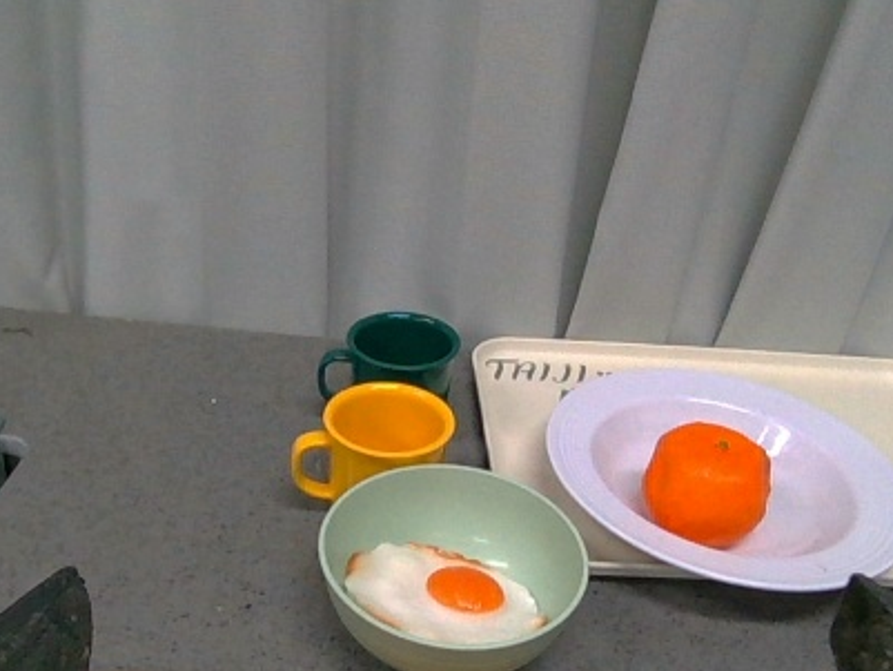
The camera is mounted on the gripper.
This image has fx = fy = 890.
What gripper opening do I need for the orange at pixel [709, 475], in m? 0.070 meters
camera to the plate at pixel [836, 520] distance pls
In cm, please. 55.6 centimeters
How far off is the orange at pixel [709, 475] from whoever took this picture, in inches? 20.1 inches
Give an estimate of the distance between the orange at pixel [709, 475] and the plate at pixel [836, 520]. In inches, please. 4.4 inches
